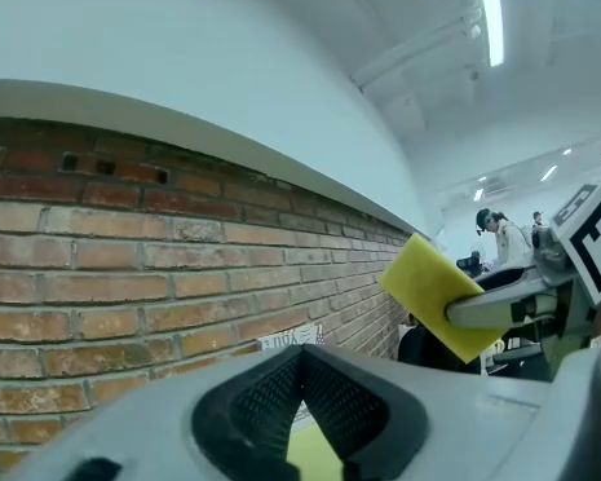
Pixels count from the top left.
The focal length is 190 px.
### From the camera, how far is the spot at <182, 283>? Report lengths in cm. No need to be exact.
Approx. 34 cm.

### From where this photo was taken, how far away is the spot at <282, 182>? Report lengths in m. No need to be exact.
Approx. 0.63 m.

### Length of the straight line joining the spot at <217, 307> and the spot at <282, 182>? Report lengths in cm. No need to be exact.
Approx. 43 cm.

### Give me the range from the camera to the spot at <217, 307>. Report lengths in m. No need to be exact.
Approx. 0.38 m.

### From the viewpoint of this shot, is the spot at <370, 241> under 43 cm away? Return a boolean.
False

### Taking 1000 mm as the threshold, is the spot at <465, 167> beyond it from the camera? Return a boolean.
True

